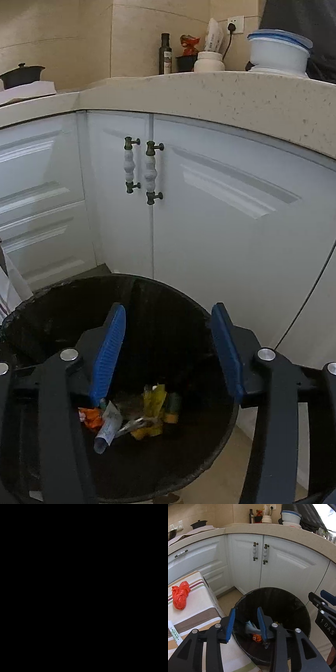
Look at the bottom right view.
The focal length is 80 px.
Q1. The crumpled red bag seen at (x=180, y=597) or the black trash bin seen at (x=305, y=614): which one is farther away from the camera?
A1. black trash bin

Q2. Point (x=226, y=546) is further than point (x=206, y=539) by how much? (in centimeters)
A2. 16.8

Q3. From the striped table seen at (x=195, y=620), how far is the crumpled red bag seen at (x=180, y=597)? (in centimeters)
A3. 7.2

